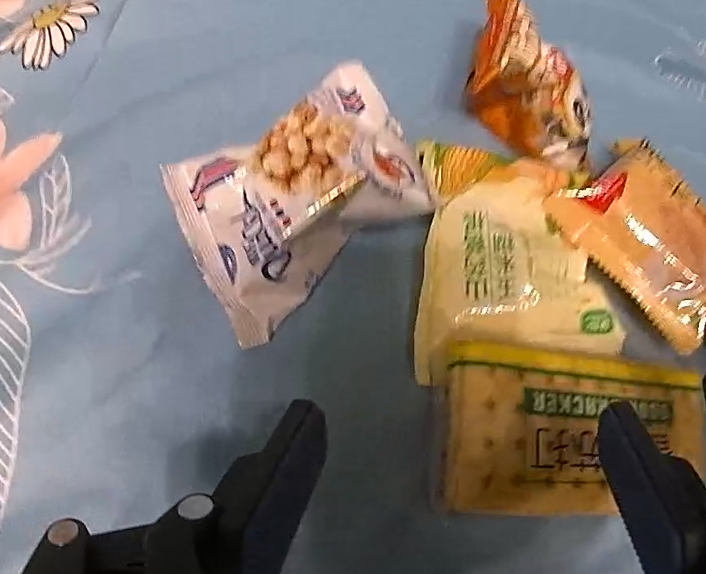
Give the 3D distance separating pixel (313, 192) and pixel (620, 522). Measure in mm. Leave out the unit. 150
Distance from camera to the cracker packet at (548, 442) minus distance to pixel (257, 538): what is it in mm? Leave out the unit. 57
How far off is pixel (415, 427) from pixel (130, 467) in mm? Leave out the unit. 90
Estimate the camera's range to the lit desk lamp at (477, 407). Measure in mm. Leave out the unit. not found
